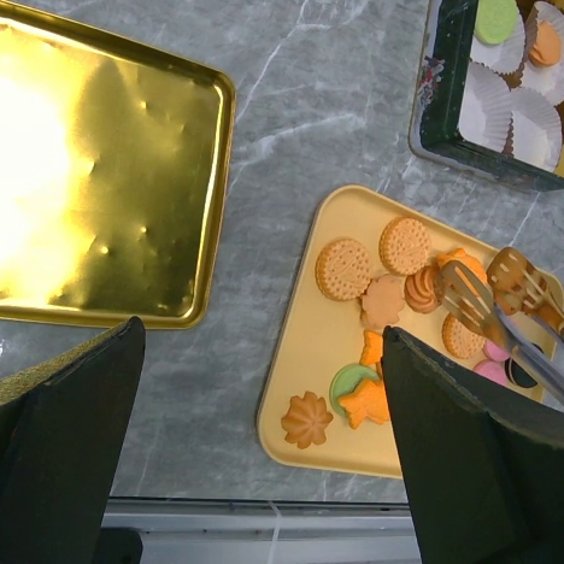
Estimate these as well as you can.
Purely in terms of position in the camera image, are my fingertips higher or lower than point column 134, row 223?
In the camera image, the fingertips appear lower than point column 134, row 223.
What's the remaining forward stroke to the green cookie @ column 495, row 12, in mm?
Around 362mm to go.
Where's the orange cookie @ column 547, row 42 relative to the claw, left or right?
Right for the orange cookie @ column 547, row 42.
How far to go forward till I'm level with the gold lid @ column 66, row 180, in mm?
146mm in the pointing direction.
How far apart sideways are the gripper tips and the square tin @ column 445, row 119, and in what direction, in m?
0.130m to the right or so.
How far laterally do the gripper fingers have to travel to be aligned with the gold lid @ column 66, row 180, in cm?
For the gold lid @ column 66, row 180: 12.7cm to the left.
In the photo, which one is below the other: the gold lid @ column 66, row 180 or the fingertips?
In the photo, the fingertips are below the gold lid @ column 66, row 180.
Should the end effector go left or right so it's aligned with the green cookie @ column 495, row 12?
It's right for the green cookie @ column 495, row 12.
